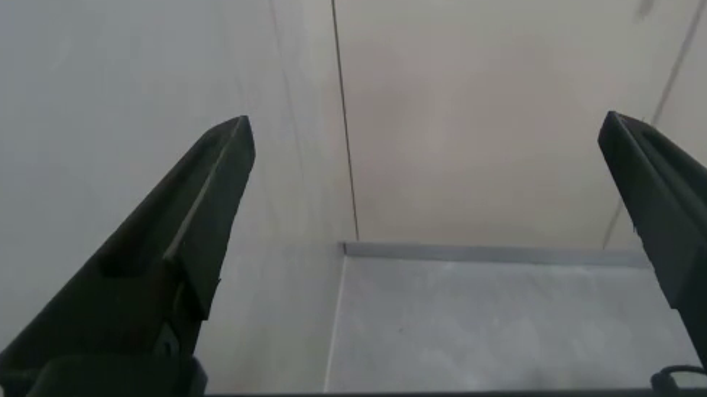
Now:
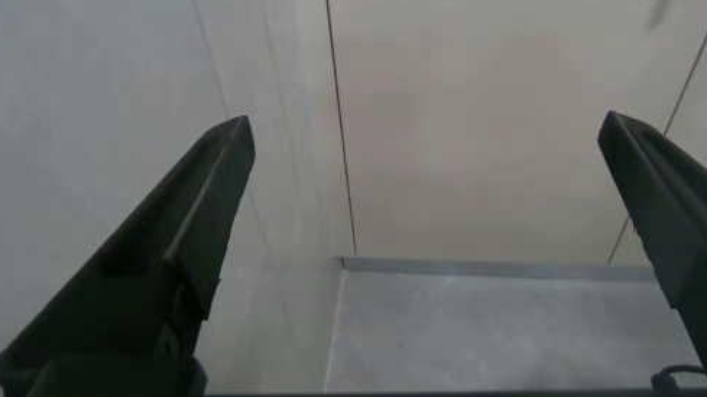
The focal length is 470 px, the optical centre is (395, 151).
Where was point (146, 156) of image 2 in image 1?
[168, 125]
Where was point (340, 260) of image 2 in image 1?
[342, 246]
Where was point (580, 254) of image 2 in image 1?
[576, 241]
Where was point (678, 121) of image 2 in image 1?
[667, 114]
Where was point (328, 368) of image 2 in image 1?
[332, 354]
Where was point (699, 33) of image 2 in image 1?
[686, 22]
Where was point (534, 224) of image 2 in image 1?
[530, 211]
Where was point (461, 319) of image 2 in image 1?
[461, 306]
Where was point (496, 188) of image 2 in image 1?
[493, 175]
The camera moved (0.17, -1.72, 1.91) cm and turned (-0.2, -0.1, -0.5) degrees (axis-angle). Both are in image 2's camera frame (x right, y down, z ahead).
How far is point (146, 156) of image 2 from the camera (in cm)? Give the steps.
In image 1: (168, 125)
Lens distortion: small
With the camera's turn undone = (168, 125) rotated by (0.2, 0.1, 0.5) degrees = (169, 121)
Disparity in y = 121 - 156 = -35 px
Pixels from centre = 121 - 151 = -30 px
Depth = (focal length * move down - pixels from centre * move ahead) / disparity = (470 * (-1.72) - (-30) * 1.91) / (-35) = (-808.4 - (-57.3)) / (-35) = -751.1 / (-35) = 21.5 cm
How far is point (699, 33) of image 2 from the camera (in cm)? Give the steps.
In image 1: (686, 22)
Lens distortion: small
With the camera's turn undone = (686, 22) rotated by (0.2, 0.1, 0.5) degrees = (689, 23)
Disparity in x = 689 - 699 = -10 px
Pixels from centre = 689 - 395 = 294 px
Depth = (focal length * move right - pixels from centre * move ahead) / disparity = (470 * 0.17 - 294 * 1.91) / (-10) = (79.9 - 561.54) / (-10) = -481.64 / (-10) = 48.2 cm
